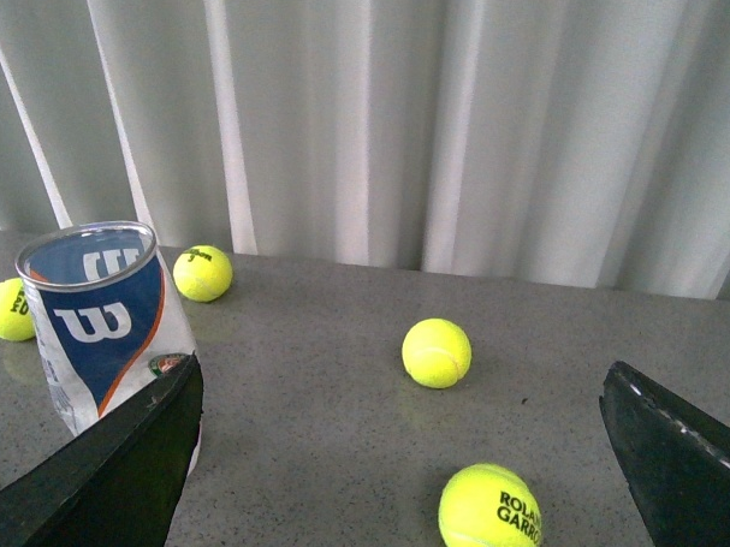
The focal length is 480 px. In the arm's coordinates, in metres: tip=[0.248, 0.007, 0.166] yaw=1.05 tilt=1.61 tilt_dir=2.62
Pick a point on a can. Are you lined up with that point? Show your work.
Can: at (104, 326)
Where the gripper would land if lowered straight down: below the picture
Error right in the picture ≈ -0.153 m
Error up in the picture ≈ 0.145 m
Picture right, in the arm's axes = (cos(yaw), sin(yaw)) = (cos(1.05), sin(1.05)) = (0.498, 0.867)
Picture up, in the arm's axes = (-sin(yaw), cos(yaw)) = (-0.867, 0.498)
Move = error right × picture right + error up × picture up = -0.153 × (0.498, 0.867) + 0.145 × (-0.867, 0.498) = (-0.202, -0.060) m
Goal = tip + move = (0.248, 0.007) + (-0.202, -0.060) = (0.046, -0.053) m
Distance to move = √((-0.202)² + (-0.060)²) = 0.211 m
Lined up (within 0.02 m)? 0.211 ≥ 0.02, so no
